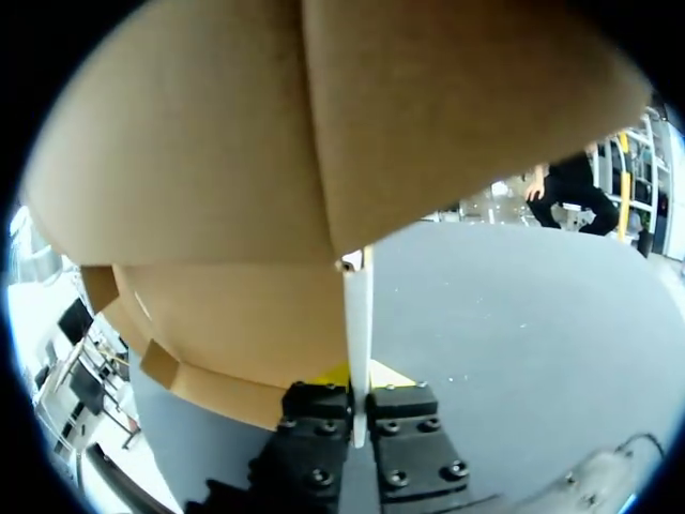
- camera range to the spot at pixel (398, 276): 35 cm
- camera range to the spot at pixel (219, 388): 15 cm
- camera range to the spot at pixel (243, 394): 15 cm
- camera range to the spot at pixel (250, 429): 16 cm
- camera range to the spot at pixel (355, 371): 8 cm
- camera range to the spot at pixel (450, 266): 34 cm
